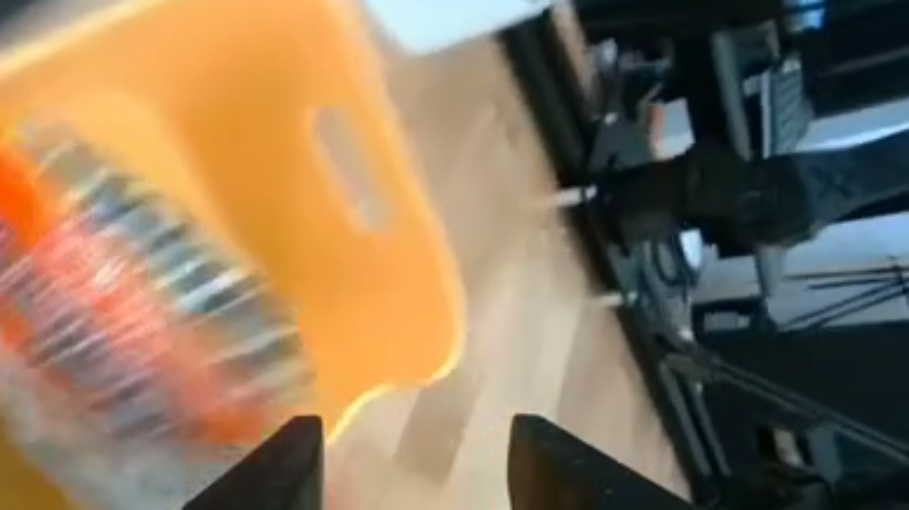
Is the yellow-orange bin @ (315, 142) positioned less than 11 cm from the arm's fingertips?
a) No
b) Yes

a)

